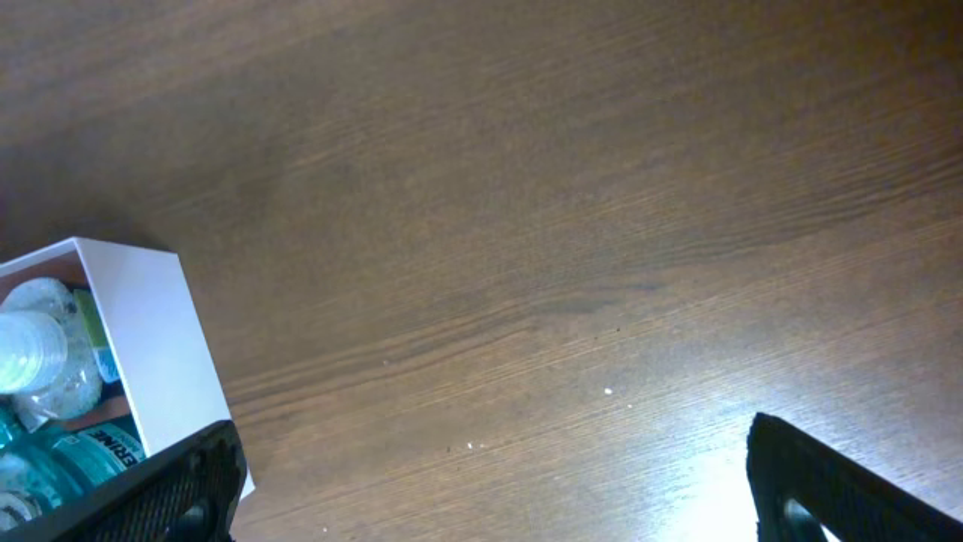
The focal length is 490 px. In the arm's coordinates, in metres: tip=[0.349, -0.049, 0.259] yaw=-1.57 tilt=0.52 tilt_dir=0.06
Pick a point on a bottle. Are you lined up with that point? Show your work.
Bottle: pixel (51, 378)
Where the gripper would land: (490, 351)
Offset right in the image ≈ -0.232 m
Offset up in the image ≈ -0.009 m
Image right, in the arm's axes = (cos(yaw), sin(yaw)) = (cos(-1.57), sin(-1.57)) = (0.001, -1.000)
Image up, in the arm's axes = (-sin(yaw), cos(yaw)) = (1.000, 0.001)
Move = offset right * image right + offset up * image up = -0.232 * (0.001, -1.000) + (-0.009) * (1.000, 0.001) = (-0.009, 0.232) m
Target = tip + move = (0.349, -0.049) + (-0.009, 0.232) = (0.340, 0.183) m
Length of the move = sqrt((-0.009)^2 + 0.232^2) = 0.232 m
Lined up (within 0.02 m)? 0.232 >= 0.02, so no
